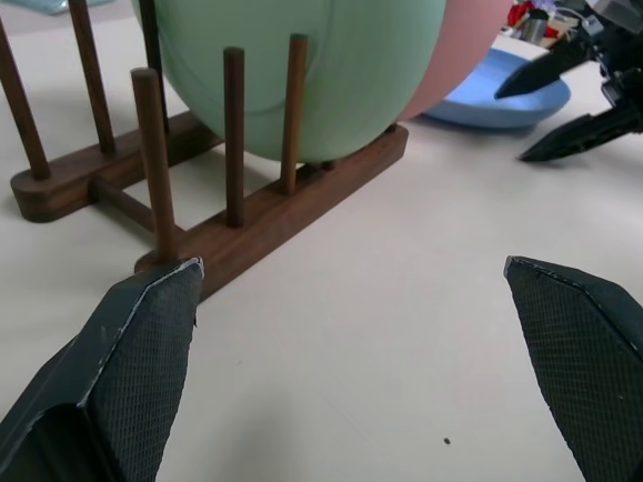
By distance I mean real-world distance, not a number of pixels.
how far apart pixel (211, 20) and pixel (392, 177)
14.2 cm
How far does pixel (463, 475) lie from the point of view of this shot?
14.0 cm
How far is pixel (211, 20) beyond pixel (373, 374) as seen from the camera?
4.5 cm
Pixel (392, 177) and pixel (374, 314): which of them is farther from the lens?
pixel (392, 177)
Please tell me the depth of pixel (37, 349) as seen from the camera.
15.8 cm
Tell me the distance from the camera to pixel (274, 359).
16.7 cm
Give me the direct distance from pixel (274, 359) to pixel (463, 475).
7.5 cm
